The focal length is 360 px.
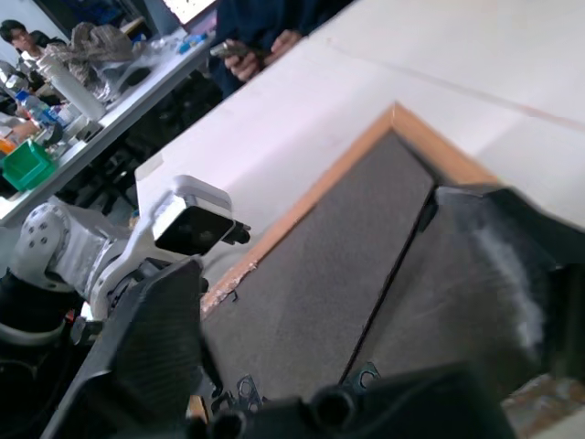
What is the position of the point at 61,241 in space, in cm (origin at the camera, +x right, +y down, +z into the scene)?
(-16.1, 1.6, 25.5)

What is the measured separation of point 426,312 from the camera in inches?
4.82

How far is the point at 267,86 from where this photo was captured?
61.4 cm

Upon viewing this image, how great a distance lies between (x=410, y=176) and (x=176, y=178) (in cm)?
14.0

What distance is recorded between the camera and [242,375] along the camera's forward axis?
178 mm

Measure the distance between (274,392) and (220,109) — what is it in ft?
1.781

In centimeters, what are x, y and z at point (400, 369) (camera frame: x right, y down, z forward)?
(3.9, 5.1, 12.2)

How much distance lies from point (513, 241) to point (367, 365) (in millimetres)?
86

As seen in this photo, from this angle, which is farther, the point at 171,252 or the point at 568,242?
the point at 171,252

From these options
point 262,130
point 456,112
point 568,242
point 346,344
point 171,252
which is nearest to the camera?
point 568,242

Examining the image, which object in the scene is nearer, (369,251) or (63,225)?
(369,251)

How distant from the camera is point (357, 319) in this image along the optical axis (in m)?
0.152

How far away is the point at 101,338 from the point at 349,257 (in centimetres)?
11.5

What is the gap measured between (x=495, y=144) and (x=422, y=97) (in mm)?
117

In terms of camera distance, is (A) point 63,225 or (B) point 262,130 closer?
(A) point 63,225

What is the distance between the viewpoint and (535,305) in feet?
0.214

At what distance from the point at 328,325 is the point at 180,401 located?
92mm

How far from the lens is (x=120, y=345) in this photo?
6.8cm

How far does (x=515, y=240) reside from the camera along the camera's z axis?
0.234 feet

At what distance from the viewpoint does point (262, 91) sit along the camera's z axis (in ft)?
1.995

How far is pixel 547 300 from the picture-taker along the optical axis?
0.206ft

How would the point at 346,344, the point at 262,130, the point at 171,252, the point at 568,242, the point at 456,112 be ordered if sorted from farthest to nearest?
the point at 262,130, the point at 456,112, the point at 171,252, the point at 346,344, the point at 568,242

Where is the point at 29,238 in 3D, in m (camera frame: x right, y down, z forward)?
(-0.184, 0.014, 0.255)
